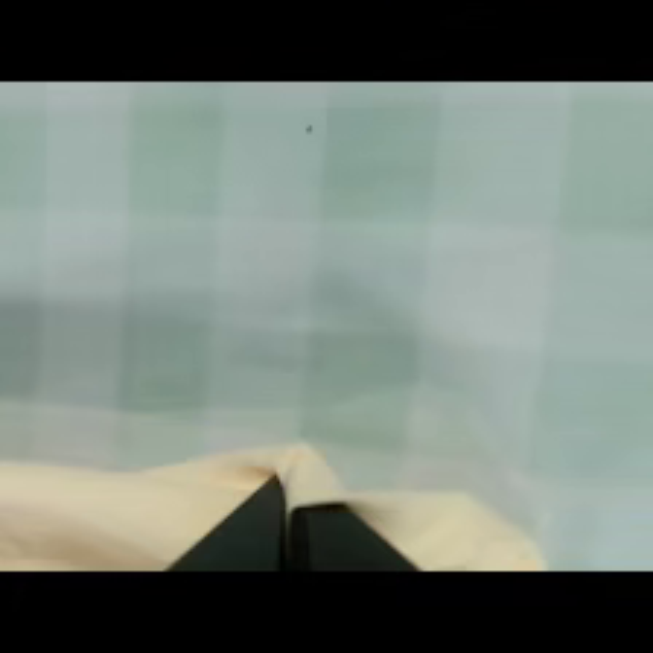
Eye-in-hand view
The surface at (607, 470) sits 212 mm from the camera.
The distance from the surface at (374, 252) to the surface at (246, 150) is 61 mm.
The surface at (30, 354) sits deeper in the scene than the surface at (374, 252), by 48 mm.
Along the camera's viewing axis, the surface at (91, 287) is 268 mm out.
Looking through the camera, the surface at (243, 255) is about 247 mm away.
